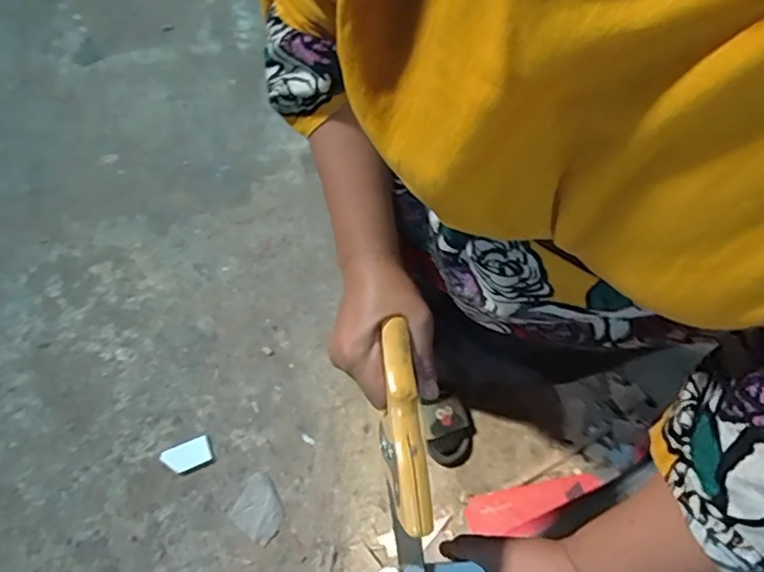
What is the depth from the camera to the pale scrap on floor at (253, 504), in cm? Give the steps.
Opposite edges: (269, 478), (240, 530)
True span across the view ≈ 12.2 cm
Span in pixels = √((269 − 240)² + (530 − 478)²) = 60 px
Focal length ≈ 540 px
Distance = focal length × true span / span in pixels = 540 × 12.2 / 60 = 109.8 cm
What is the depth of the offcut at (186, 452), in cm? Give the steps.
Opposite edges: (161, 462), (210, 442)
True span across the view ≈ 11.1 cm
Span in pixels = √((210 − 161)² + (462 − 442)²) = 53 px
Distance = focal length × true span / span in pixels = 540 × 11.1 / 53 = 113.1 cm
